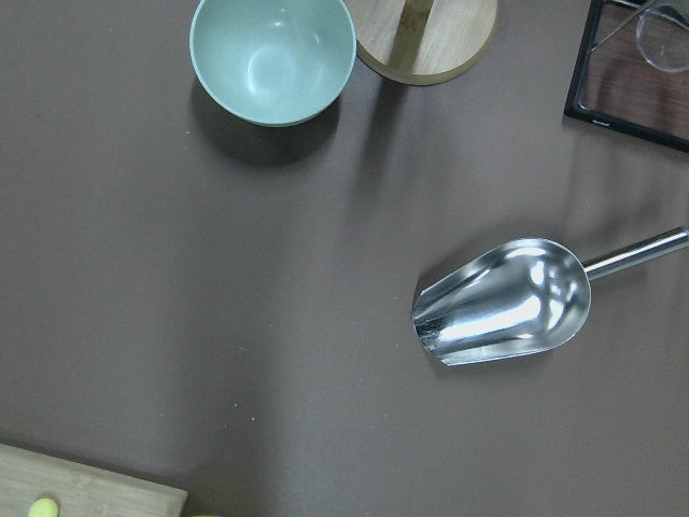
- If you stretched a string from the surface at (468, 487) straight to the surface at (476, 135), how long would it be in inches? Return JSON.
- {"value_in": 12.8}
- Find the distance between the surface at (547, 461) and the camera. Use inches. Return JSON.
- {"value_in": 17.9}
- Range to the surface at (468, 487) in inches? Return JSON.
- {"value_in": 17.7}
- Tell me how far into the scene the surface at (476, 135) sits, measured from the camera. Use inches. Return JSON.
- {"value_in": 18.5}
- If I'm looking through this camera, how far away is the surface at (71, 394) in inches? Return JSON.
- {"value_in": 17.0}
